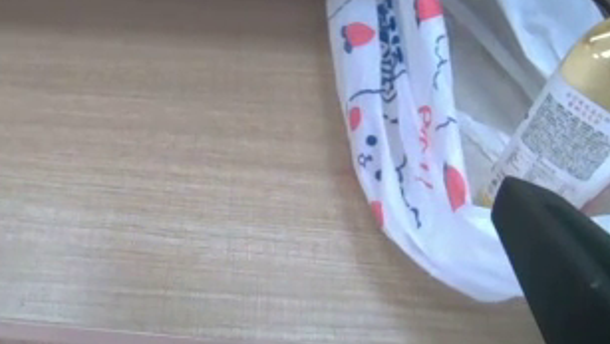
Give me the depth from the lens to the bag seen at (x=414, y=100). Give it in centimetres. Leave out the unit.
44.6
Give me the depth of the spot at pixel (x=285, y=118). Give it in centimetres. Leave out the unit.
51.4
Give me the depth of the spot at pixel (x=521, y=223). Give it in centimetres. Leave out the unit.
12.8
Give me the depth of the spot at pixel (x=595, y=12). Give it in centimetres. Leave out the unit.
53.1
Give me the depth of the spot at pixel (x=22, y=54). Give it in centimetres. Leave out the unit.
50.8
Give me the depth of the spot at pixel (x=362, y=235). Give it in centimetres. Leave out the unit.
45.9
